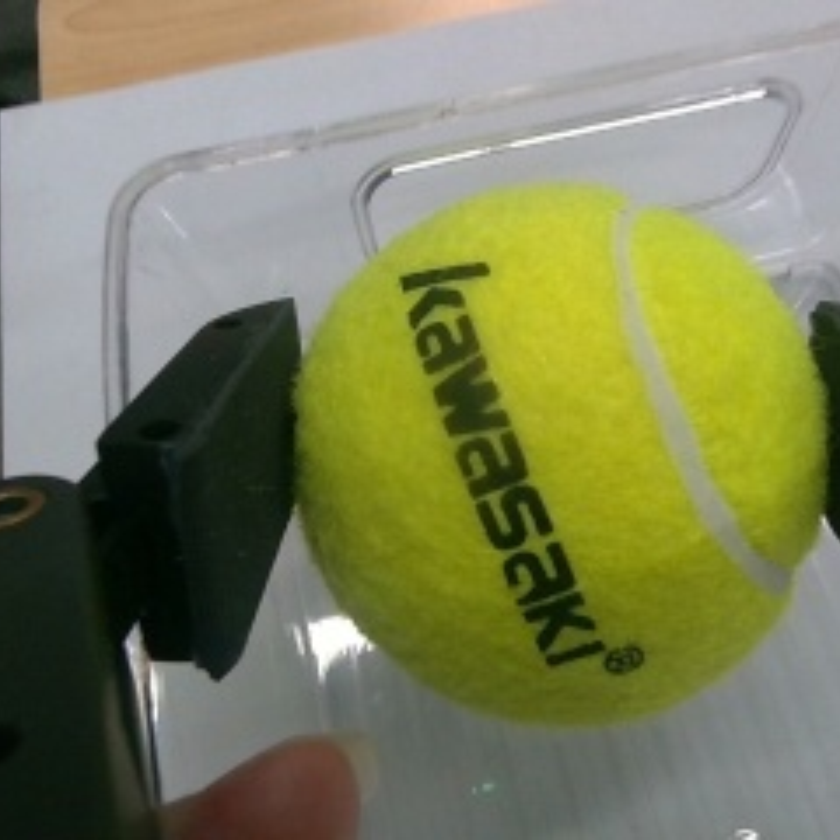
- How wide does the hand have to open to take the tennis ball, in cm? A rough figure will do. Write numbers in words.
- seven centimetres
